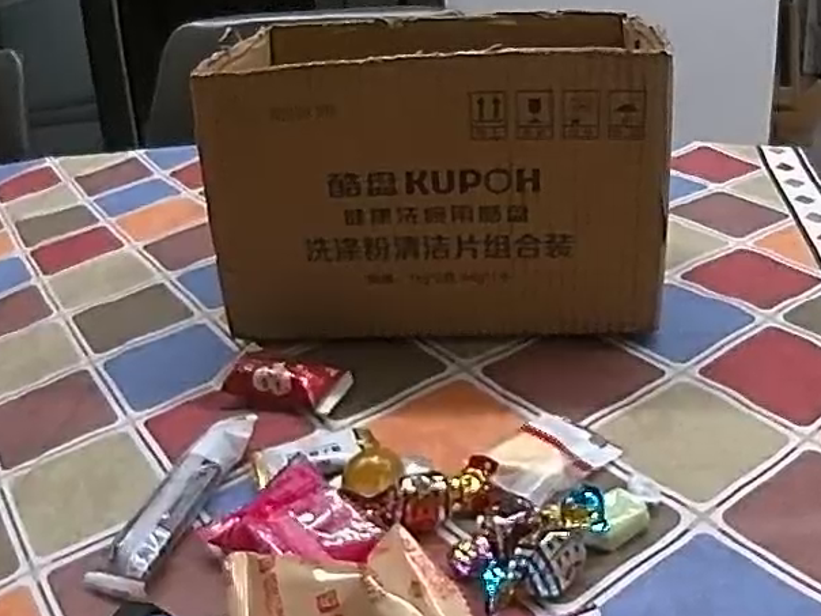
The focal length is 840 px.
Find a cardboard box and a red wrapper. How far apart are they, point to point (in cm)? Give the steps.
Cardboard box: at (453, 172), depth ~ 38.7 cm
Red wrapper: at (264, 381), depth ~ 38.9 cm
Gap in the image plane ~ 13.5 cm
Depth gap = 38.9 - 38.7 = 0.2 cm
Distance = sqrt(gap in the image plane**2 + depth gap**2) = sqrt(13.5**2 + 0.2**2) = 13.5 cm
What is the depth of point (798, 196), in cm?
62.2
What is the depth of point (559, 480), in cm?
34.0
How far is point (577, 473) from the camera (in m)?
0.346
